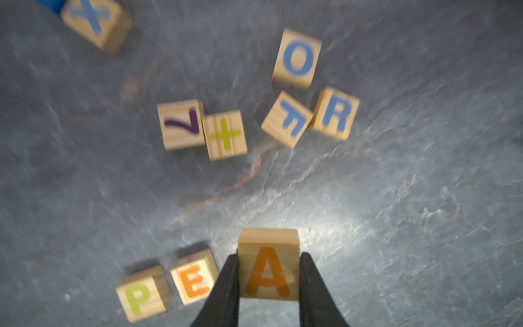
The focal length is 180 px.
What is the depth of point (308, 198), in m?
0.160
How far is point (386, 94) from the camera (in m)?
0.156
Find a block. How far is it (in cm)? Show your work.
Location: (267, 247)
Edges: (239, 263), (299, 264)
Size in pixels = sqrt((299 - 239)^2 + (264 - 263)^2) = 60 px
Actual size: about 2.7 cm
Distance = focal length * actual size / size in pixels = 180 * 2.7 / 60 = 8.1 cm
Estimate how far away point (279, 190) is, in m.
0.158
